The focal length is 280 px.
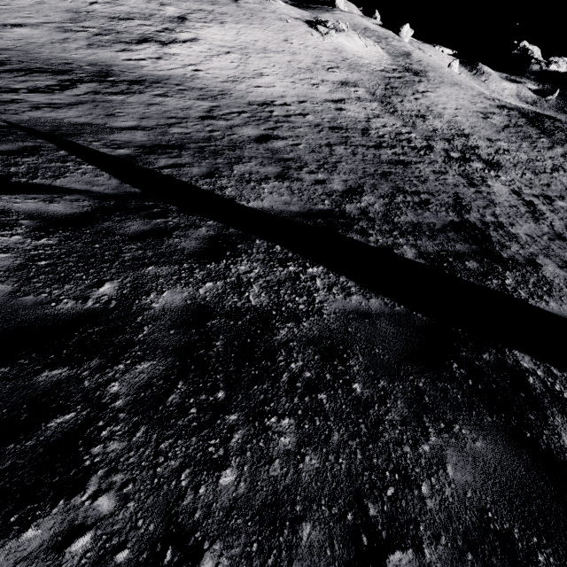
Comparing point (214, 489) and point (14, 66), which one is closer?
point (214, 489)

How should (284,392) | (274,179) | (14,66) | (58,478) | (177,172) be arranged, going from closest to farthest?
(58,478) < (284,392) < (177,172) < (274,179) < (14,66)

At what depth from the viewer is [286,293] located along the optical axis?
3.58 m

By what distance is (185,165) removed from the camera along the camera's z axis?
7.70m

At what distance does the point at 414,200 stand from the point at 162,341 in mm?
8932

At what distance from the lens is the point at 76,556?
117 centimetres

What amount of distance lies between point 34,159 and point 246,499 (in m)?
7.90

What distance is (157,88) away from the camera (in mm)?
14625

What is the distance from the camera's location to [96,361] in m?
2.10

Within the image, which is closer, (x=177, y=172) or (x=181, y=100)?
(x=177, y=172)

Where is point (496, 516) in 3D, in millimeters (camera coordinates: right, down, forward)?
(1241, 1355, 1651)

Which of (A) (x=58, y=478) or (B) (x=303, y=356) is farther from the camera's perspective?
(B) (x=303, y=356)

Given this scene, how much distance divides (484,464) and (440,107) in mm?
31661

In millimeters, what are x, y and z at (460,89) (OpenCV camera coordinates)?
(20632, -22597, 33094)

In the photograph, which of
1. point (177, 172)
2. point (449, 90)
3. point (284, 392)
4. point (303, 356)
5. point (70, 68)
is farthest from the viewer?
point (449, 90)

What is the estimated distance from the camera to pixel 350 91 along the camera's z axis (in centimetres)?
2295

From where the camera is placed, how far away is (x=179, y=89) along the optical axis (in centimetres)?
1517

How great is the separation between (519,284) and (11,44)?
25.5 meters

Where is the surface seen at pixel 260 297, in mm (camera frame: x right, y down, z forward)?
(-271, 165, 3398)

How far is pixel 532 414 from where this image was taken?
2506 millimetres

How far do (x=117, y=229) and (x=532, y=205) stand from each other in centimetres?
1502

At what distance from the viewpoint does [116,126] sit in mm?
10125

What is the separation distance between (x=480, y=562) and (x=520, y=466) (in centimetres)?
88
